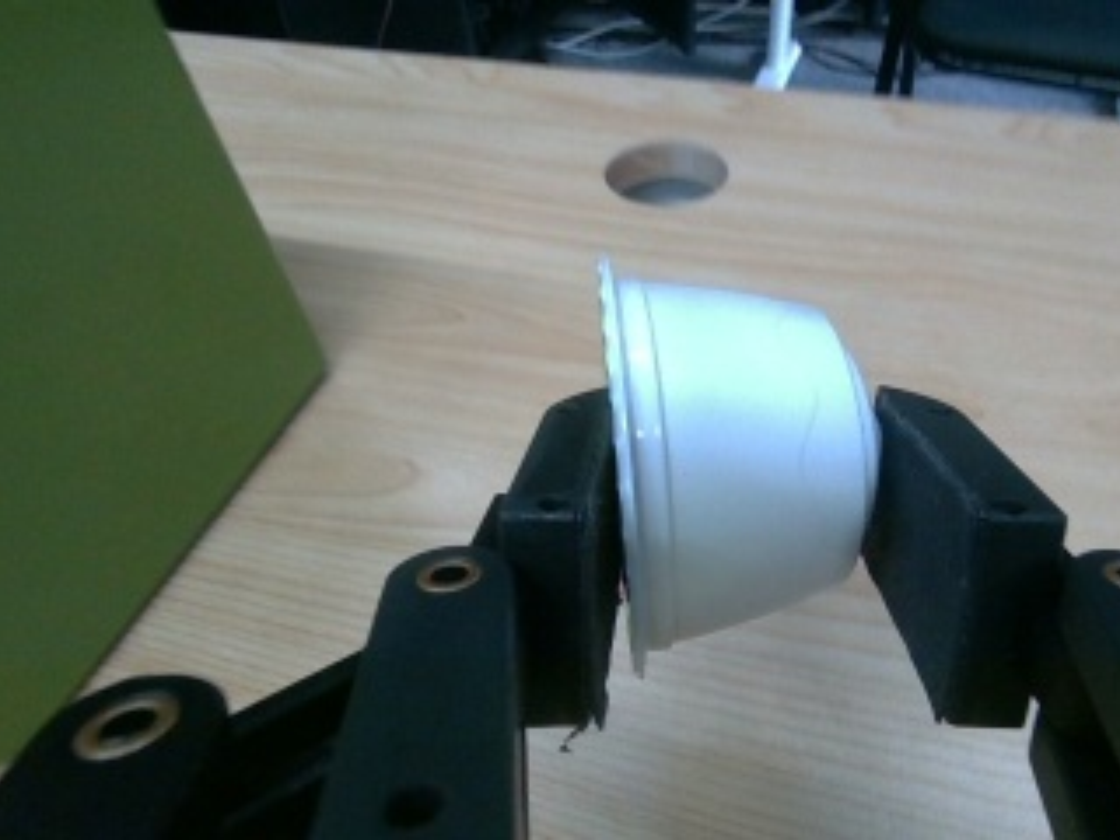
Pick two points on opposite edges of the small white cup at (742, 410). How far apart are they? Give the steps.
Real span ~ 4.1 cm
Edge pixels: (732, 291), (761, 615)
Span in the image = sqrt((761 - 732)**2 + (615 - 291)**2) = 325 px
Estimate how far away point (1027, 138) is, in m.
0.319
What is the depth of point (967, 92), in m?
1.292
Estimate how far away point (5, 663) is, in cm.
14.9
